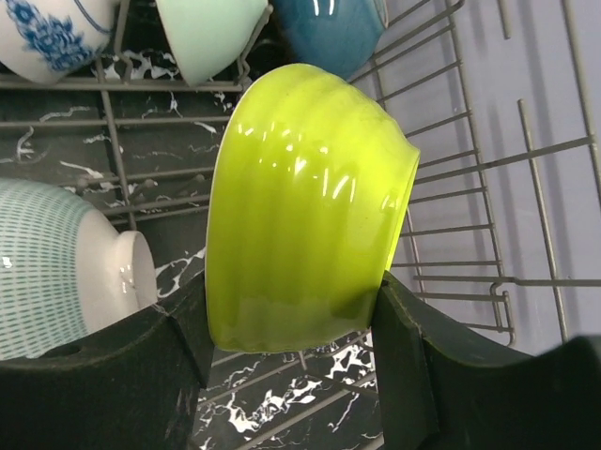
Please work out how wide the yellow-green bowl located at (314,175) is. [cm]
5.4 cm
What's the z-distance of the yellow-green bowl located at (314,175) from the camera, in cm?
10.6 cm
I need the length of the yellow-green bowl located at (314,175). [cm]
8.8 cm
